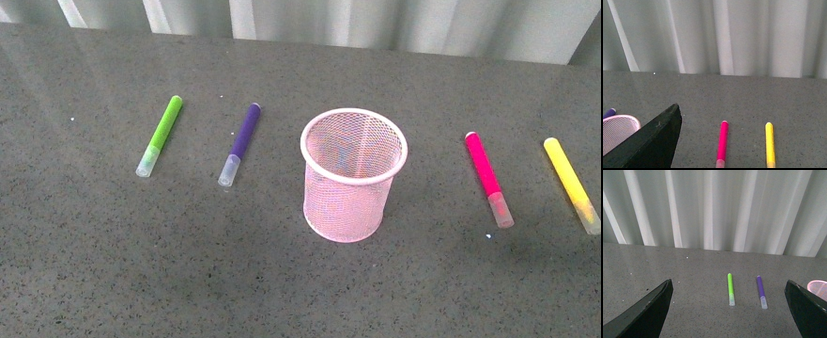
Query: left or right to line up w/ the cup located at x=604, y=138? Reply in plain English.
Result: left
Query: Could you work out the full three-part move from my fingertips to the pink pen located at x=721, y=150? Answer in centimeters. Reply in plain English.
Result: Estimate: 5.7 cm to the left, 27.6 cm down and 18.9 cm forward.
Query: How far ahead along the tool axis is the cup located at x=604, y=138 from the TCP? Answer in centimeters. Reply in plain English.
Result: 16.5 cm forward.
